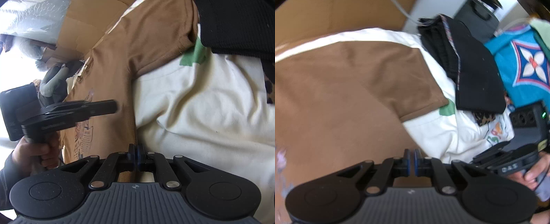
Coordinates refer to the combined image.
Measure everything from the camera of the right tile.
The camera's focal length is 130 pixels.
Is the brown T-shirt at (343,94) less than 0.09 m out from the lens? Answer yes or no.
No.
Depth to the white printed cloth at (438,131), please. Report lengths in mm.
201
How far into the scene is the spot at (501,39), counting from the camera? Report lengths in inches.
13.2
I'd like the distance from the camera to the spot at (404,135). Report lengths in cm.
16.8
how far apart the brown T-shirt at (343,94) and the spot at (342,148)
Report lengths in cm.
8.0
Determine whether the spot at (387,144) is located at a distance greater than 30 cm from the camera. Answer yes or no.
No.
